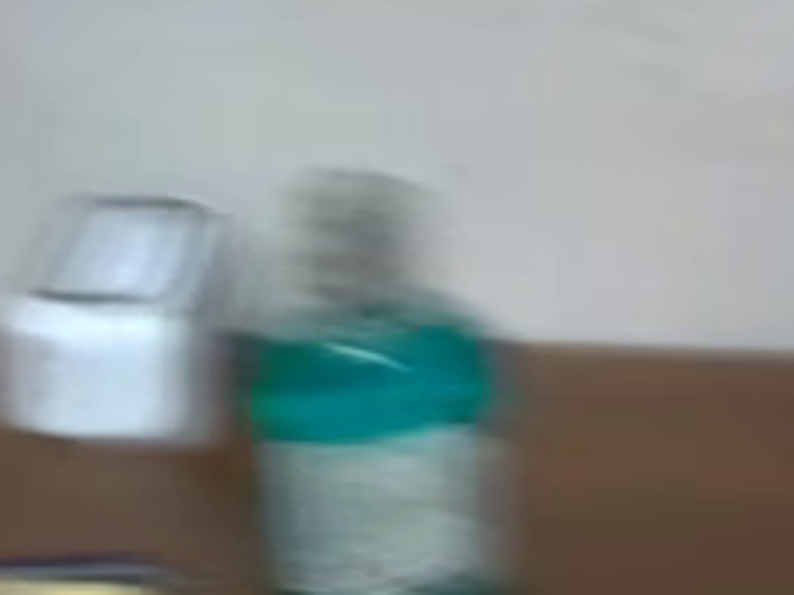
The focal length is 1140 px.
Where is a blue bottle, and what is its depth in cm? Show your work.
Position in the image: (379, 369)
Edges: (261, 435), (492, 427)
Span in pixels = √((492 − 261)² + (435 − 427)²) = 231 px
True span ≈ 7.4 cm
Depth = focal length × true span / span in pixels = 1140 × 7.4 / 231 = 36.5 cm
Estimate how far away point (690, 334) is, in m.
0.648
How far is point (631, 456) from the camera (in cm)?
53.3
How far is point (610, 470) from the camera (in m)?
0.523
